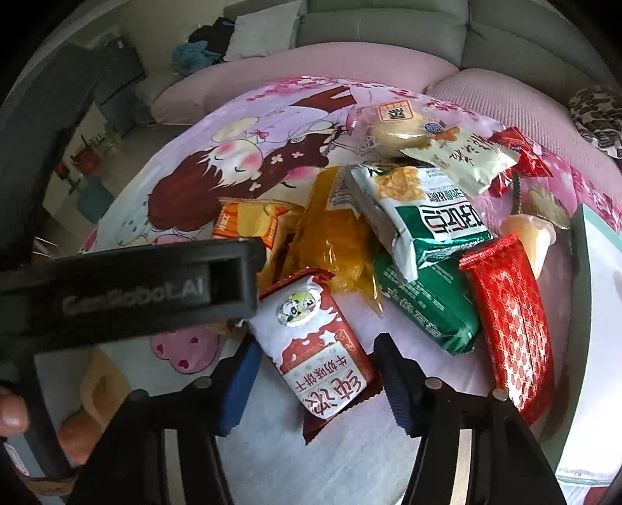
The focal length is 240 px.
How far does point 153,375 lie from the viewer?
139mm

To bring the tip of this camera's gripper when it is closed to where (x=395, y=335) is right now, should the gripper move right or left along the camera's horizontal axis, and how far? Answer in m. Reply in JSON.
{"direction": "right", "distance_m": 0.045}

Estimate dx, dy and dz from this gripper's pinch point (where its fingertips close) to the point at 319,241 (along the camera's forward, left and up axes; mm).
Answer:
(0, -1, 54)

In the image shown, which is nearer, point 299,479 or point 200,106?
point 299,479

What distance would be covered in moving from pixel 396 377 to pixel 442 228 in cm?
6.9

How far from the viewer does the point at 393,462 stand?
0.309 ft

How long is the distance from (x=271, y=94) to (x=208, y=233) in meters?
0.315

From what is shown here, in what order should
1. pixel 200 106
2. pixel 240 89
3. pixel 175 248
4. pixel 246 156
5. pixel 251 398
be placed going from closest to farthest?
pixel 175 248 → pixel 251 398 → pixel 246 156 → pixel 240 89 → pixel 200 106

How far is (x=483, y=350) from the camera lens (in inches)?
4.42

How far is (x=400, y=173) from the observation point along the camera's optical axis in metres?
0.115

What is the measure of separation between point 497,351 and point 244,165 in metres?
0.270

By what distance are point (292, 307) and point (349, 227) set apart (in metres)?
0.054

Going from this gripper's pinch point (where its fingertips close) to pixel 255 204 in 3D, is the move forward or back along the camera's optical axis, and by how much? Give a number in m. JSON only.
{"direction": "forward", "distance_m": 0.020}

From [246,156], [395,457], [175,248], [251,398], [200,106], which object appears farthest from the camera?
[200,106]

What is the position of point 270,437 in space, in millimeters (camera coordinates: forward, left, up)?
(112, 26, -94)

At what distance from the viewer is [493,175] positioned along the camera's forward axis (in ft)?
0.400

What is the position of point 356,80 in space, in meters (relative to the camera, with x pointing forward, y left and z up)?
(0.336, -0.076, 0.363)

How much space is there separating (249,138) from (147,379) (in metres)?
0.275

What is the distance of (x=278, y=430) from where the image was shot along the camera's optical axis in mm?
114

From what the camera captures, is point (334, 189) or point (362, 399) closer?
point (362, 399)

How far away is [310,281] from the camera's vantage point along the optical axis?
0.349 feet

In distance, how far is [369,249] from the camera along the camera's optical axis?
128 mm

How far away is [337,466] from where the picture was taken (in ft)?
0.323

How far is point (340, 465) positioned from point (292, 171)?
0.771 ft

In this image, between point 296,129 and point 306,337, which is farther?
point 296,129

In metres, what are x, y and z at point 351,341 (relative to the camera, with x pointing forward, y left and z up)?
(0.105, -0.016, -0.031)

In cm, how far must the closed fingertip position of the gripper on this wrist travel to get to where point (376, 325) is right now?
3.6
